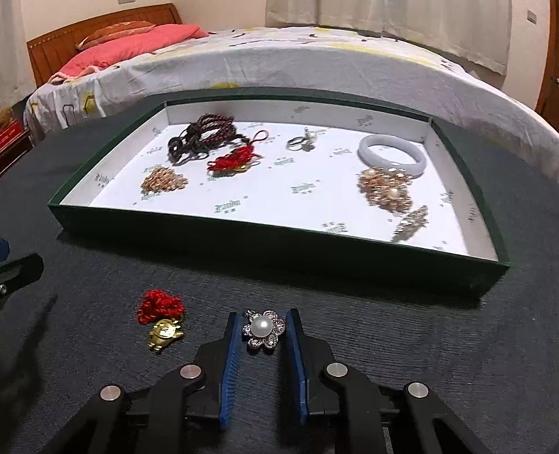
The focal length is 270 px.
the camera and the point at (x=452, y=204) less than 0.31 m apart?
Yes
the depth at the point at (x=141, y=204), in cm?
~19.8 cm
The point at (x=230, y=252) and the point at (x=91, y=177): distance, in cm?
~17.3 cm
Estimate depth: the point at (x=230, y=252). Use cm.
~14.6 cm
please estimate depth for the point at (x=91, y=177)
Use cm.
~20.5 cm
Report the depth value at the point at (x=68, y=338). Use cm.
~11.5 cm
